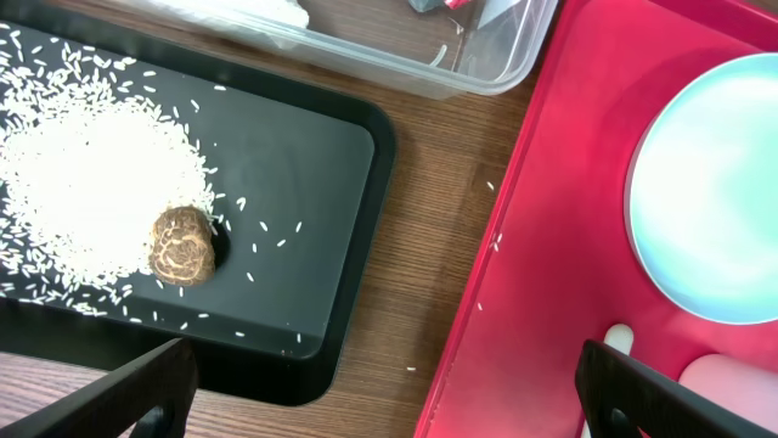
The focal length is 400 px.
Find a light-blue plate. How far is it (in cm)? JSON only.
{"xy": [703, 183], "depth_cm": 28.5}
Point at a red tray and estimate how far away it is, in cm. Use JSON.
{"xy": [561, 285], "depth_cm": 28.7}
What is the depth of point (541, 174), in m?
0.27
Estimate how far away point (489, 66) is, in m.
0.19
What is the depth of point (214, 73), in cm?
23.7
